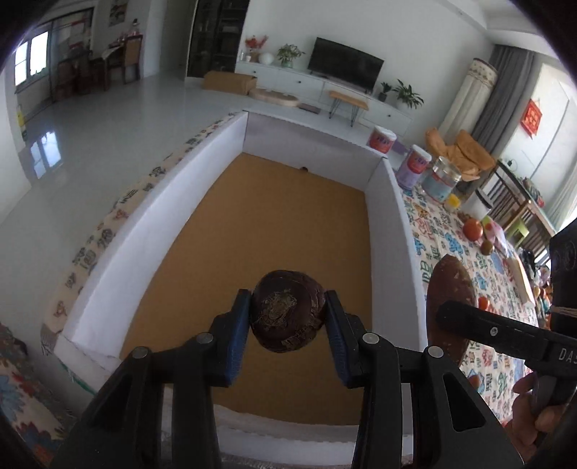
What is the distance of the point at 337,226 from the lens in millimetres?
379

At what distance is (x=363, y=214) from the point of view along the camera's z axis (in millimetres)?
419

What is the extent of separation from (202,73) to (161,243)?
10.957 ft

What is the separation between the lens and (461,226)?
0.541m

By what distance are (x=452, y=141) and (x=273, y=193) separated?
2.886 meters

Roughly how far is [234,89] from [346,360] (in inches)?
115.61

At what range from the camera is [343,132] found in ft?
6.914

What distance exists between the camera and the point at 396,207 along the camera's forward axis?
0.309 metres

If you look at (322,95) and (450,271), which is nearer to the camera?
(450,271)

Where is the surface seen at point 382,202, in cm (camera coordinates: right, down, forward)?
(17.2, -6.4, 36.9)

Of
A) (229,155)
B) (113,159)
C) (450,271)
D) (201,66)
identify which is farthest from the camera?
(201,66)

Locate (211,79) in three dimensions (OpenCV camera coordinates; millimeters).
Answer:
(-947, -2019, 2170)

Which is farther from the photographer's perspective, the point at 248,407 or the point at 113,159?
the point at 113,159

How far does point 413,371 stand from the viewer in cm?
6.3

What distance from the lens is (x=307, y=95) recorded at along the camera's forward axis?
93.64 inches

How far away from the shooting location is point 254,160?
445 millimetres

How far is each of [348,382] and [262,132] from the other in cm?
44.7

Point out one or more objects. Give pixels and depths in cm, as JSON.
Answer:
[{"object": "dark purple round fruit", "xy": [286, 310], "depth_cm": 10.4}]
